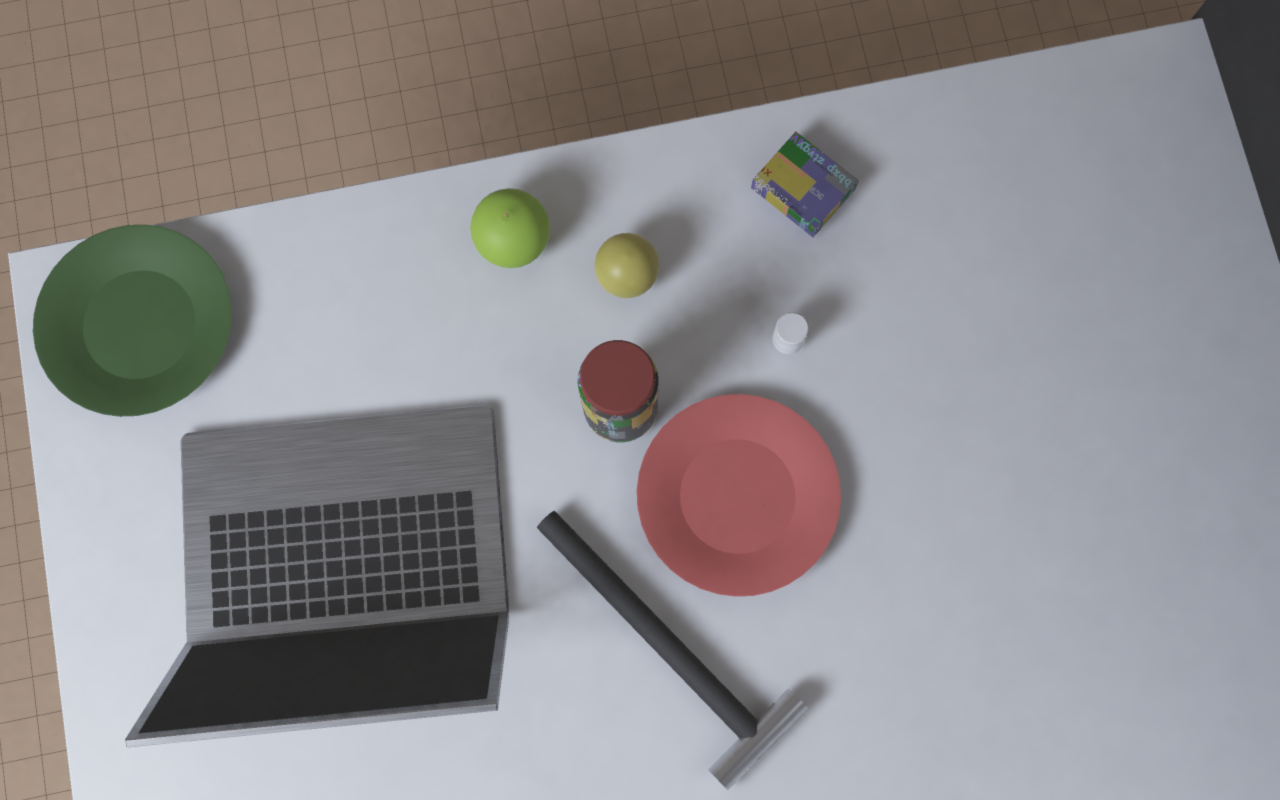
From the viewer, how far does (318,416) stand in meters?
1.467

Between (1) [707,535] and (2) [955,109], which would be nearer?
(1) [707,535]

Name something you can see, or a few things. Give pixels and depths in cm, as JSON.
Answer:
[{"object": "cylinder", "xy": [790, 333], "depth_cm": 143.5}, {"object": "laptop", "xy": [337, 576], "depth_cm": 141.9}]

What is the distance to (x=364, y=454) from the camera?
1446 mm

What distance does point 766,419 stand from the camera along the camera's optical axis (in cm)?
144.9

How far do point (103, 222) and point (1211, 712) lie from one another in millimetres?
1736

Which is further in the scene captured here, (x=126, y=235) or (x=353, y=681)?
(x=126, y=235)

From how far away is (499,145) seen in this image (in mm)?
2267

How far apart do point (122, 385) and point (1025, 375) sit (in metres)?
0.926

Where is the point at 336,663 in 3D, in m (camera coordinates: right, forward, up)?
(-0.282, 1.329, -0.244)

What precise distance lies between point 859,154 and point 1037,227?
0.201 metres

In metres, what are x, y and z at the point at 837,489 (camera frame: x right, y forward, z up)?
(0.197, 1.428, -0.089)

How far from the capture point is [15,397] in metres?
2.187

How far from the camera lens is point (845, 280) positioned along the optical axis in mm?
1493

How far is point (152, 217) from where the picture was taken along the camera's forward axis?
7.369 feet

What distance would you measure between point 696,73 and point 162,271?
3.484ft

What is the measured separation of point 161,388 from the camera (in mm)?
1462

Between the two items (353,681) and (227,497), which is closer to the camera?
(353,681)
